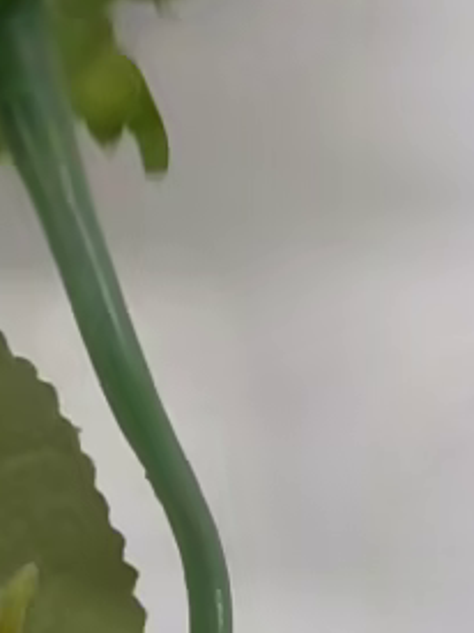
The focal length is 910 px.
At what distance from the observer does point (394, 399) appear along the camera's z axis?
142 millimetres

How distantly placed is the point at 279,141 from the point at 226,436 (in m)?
0.04

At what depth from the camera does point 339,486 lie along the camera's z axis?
145 millimetres

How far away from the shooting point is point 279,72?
0.13m

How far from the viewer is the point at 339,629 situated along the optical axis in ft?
0.49

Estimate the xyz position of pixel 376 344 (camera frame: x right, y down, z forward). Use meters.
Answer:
(0.021, 0.004, 0.139)

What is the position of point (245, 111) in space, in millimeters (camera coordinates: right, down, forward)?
(1, -29, 132)

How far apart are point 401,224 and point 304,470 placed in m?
0.04

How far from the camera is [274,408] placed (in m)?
0.14

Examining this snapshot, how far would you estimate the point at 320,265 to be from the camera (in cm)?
13.7

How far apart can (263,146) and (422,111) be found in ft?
0.07

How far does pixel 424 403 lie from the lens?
0.14 meters

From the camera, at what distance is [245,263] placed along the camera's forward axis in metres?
0.14

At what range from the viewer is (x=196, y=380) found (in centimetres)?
14.0

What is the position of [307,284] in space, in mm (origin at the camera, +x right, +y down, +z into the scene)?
(10, -5, 137)
